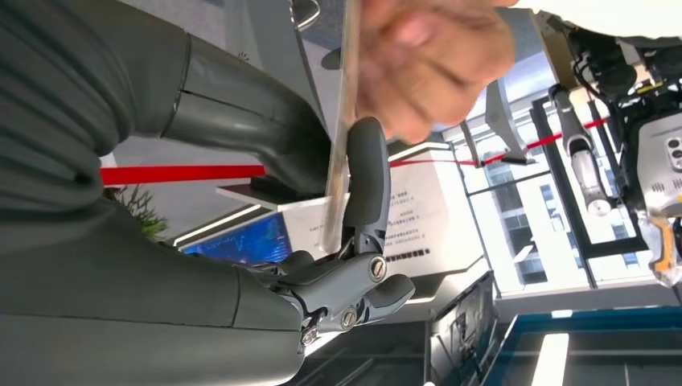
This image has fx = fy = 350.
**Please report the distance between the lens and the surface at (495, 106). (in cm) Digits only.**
318.0

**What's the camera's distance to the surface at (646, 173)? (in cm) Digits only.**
138.2

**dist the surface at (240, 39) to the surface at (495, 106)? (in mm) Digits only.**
2711

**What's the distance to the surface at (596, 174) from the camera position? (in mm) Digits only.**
1471

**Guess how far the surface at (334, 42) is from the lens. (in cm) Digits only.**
213.2

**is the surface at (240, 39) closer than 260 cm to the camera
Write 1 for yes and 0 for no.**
1

